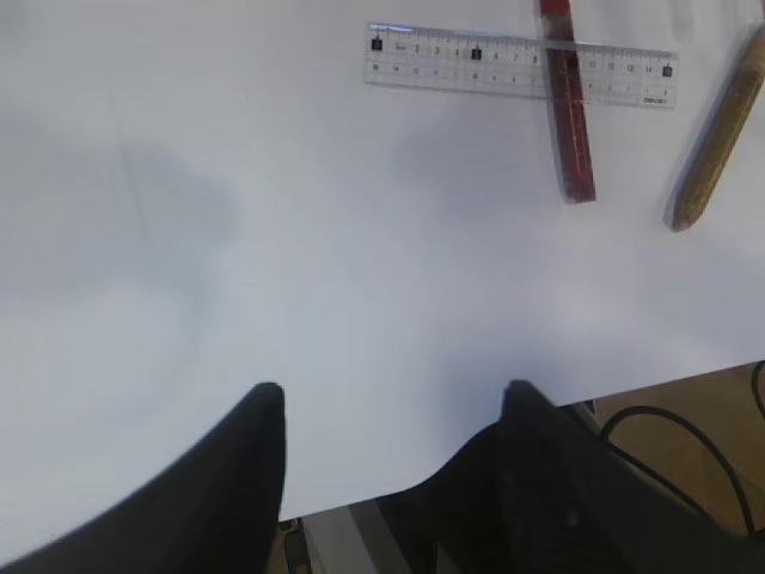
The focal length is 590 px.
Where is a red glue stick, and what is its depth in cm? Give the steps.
Location: (568, 114)
Endpoints: (548, 103), (582, 98)
Apparent size = sqrt((582 - 548)**2 + (103 - 98)**2) = 34 px
Physical size ~ 1.7 cm
Distance = focal length * physical size / apparent size = 590 * 1.7 / 34 = 29.5 cm
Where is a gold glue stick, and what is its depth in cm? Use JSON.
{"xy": [717, 132], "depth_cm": 33.1}
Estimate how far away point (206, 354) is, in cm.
28.2
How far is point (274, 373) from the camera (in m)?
0.290
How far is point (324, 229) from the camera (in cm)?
29.2
